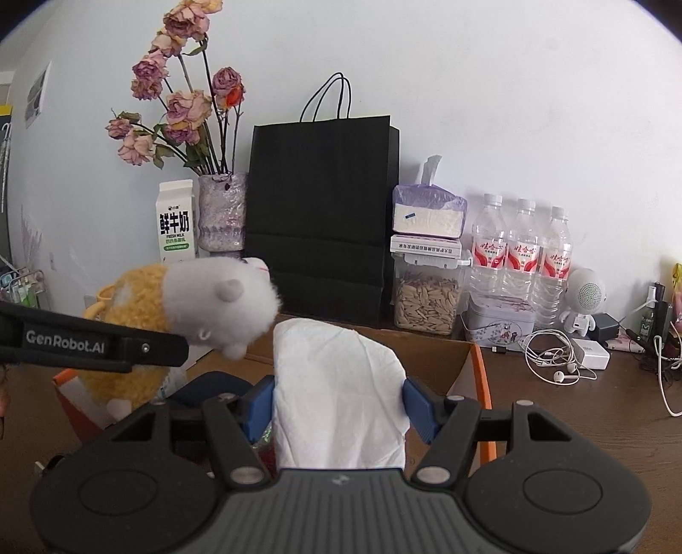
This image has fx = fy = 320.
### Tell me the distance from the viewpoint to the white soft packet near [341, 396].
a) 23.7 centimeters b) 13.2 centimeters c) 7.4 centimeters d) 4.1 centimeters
b)

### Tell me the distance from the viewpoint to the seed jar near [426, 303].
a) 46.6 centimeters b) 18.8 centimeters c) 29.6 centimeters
a)

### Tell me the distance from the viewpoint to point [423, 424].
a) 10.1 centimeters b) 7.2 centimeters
a)

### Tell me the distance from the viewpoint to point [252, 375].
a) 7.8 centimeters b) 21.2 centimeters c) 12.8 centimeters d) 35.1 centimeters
d)

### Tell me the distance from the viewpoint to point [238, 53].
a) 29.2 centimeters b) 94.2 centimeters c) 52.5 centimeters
c)

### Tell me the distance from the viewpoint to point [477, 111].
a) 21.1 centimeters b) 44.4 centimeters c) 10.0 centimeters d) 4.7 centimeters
b)

